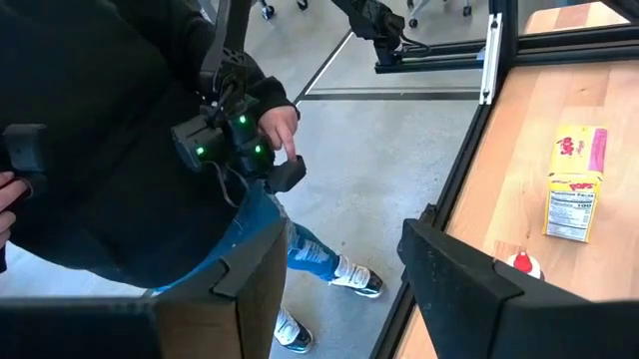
To get my fingers lined up with the yellow carton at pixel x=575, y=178, which way and how far do I move sideways?
Options: left 23.3 centimeters | right 23.3 centimeters

right 23.3 centimeters

How much more forward travel do the fingers need to be level with the yellow carton?
Options: 19.0 centimeters | 9.5 centimeters | 4.8 centimeters | 2.4 centimeters

19.0 centimeters

